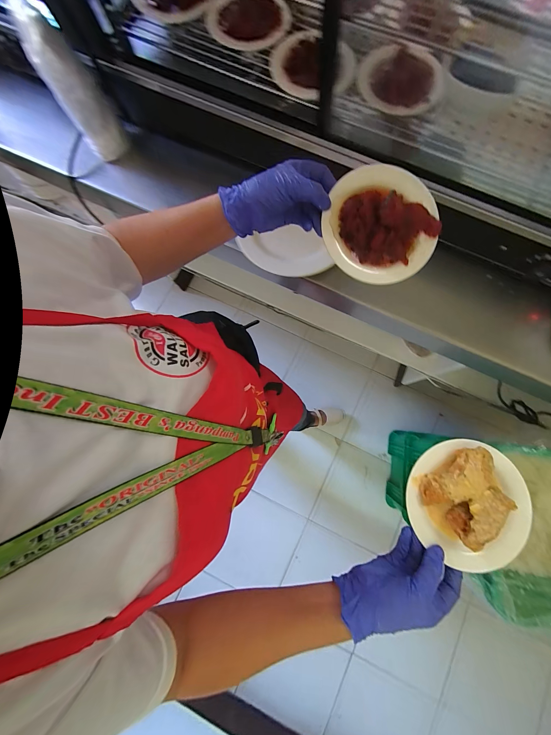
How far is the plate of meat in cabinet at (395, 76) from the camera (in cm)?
47.5
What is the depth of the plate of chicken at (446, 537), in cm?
31.8
